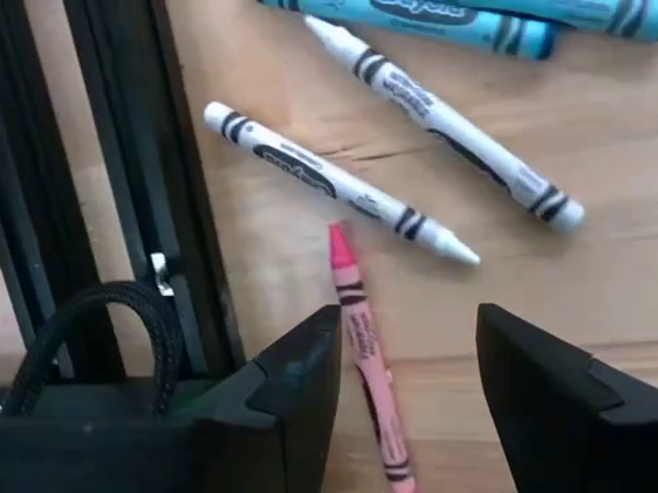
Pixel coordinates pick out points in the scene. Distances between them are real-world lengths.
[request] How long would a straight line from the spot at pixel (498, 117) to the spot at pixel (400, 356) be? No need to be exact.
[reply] About 8 centimetres
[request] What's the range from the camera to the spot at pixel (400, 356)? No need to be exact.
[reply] About 14 centimetres
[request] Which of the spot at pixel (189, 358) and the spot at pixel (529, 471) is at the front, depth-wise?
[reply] The spot at pixel (529, 471)
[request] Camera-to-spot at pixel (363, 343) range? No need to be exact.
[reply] About 14 centimetres
